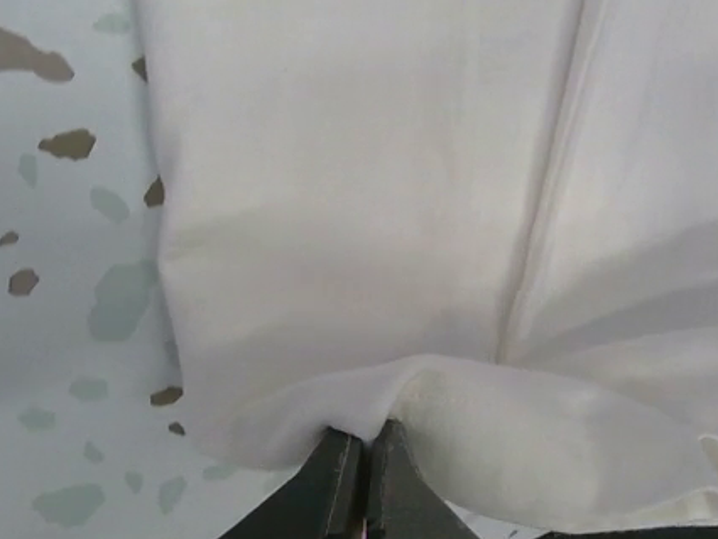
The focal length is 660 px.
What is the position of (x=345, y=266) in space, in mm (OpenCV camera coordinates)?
(-4, -1, 221)

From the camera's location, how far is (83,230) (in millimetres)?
188

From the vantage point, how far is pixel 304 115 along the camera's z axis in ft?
0.671

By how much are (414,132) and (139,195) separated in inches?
3.48

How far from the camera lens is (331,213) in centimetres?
21.5

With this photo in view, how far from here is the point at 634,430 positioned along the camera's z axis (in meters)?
0.173

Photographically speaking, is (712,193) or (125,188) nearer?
(125,188)

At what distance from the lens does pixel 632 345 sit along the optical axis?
0.794ft

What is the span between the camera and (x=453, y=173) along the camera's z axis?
0.755ft

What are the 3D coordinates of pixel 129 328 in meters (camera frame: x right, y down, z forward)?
(-0.068, 0.018, 0.200)

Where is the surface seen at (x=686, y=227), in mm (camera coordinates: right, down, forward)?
(145, -19, 284)

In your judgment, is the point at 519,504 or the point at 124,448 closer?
the point at 519,504

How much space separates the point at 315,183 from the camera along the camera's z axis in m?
0.211

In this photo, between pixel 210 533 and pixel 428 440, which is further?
pixel 210 533

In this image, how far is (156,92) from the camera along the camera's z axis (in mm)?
186

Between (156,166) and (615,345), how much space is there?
0.571 ft

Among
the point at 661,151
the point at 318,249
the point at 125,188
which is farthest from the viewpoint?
the point at 661,151

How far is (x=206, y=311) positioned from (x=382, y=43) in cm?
9.8

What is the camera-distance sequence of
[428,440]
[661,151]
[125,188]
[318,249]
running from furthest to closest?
[661,151], [318,249], [125,188], [428,440]

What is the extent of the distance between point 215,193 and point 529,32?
0.120 m

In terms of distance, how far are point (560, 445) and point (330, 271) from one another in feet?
0.309

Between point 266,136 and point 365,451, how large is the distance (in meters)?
0.113

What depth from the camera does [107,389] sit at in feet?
0.663
